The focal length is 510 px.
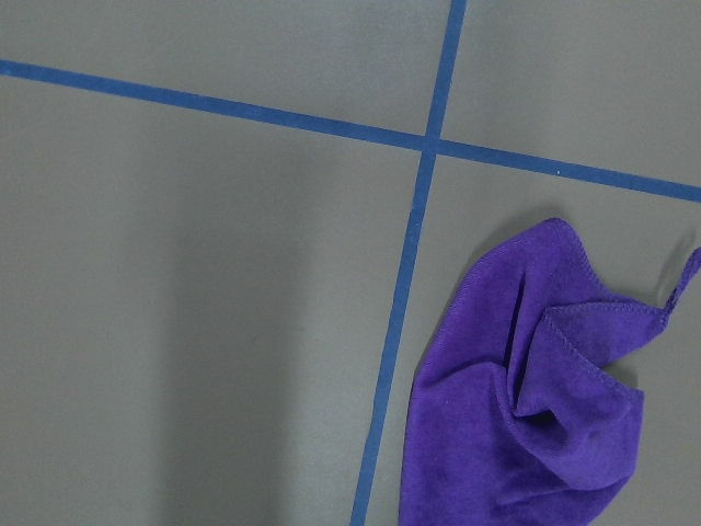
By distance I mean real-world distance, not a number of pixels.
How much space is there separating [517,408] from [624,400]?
5.9cm

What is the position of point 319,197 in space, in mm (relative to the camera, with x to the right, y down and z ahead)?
(-22, -43, 340)

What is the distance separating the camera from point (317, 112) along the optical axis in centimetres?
33.7

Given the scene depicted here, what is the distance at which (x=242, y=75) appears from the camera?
33.6 cm

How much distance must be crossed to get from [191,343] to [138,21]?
0.715 ft

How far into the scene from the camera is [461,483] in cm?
34.6

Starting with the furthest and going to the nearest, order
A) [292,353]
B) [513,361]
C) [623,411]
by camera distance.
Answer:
[292,353]
[513,361]
[623,411]

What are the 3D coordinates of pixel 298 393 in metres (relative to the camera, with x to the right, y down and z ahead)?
(-0.037, 0.091, 0.347)

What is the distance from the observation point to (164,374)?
0.35 meters

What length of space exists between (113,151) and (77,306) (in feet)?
0.35

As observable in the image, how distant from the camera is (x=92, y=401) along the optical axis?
0.35 metres

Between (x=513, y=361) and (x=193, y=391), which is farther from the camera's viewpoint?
(x=193, y=391)

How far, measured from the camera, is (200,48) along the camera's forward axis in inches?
13.22

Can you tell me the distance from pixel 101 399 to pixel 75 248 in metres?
0.10

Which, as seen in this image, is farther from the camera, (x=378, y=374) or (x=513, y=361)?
(x=378, y=374)

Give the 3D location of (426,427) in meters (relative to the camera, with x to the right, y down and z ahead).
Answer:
(0.050, 0.112, 0.340)

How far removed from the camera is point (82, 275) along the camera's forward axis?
34.4 centimetres

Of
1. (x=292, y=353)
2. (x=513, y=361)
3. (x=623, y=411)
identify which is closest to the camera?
(x=623, y=411)

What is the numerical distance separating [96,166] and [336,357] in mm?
207

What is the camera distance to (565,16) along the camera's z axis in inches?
13.09

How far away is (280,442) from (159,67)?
0.873 ft

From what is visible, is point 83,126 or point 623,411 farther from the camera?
point 83,126

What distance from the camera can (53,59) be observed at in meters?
0.34
